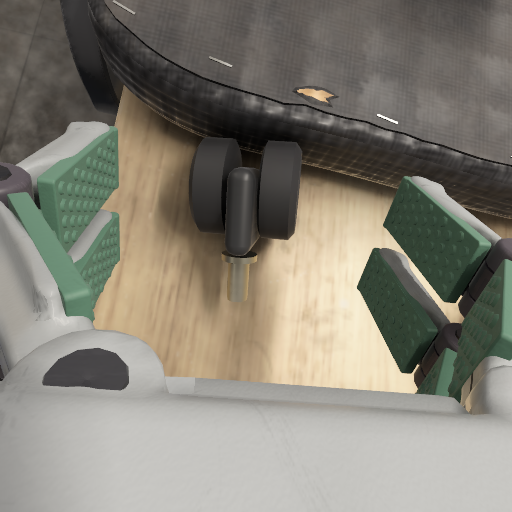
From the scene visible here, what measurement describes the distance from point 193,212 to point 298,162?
2.18 inches

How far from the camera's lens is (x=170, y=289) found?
20.6 cm

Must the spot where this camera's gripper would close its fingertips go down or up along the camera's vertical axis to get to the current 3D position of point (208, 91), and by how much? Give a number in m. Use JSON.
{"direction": "up", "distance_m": 0.066}

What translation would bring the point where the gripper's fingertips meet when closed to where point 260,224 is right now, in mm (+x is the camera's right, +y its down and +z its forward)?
(2, -5, 47)

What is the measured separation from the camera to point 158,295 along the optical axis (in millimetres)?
204

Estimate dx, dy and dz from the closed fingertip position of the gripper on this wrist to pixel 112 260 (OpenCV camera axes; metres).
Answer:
(-0.051, 0.012, 0.001)

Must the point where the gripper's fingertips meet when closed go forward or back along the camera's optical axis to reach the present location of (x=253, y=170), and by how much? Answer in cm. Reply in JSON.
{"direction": "forward", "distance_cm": 4.7}

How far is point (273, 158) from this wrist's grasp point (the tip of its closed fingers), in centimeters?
5.4

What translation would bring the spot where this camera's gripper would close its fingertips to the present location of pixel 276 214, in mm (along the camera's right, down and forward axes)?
(9, -9, 41)

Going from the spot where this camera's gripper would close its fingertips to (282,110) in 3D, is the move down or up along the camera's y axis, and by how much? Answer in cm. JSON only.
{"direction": "up", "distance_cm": 5.9}

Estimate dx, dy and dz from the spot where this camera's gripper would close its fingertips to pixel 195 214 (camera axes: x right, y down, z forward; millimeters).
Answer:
(-30, -10, 49)

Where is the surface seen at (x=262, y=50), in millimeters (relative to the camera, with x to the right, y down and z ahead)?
(3, -98, 174)

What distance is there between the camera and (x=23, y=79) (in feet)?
3.62

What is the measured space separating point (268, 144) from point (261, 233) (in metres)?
0.04

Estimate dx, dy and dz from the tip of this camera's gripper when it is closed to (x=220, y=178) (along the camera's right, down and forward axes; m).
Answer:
(-0.017, -0.026, 0.040)

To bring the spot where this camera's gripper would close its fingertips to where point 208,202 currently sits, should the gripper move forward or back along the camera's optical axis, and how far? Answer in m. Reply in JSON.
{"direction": "forward", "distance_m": 0.044}

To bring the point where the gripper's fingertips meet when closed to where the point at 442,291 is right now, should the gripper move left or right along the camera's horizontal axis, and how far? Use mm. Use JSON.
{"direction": "right", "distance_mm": 52}

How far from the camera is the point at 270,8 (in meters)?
0.18

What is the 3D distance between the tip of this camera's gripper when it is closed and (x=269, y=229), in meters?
0.05

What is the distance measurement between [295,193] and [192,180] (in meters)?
0.05
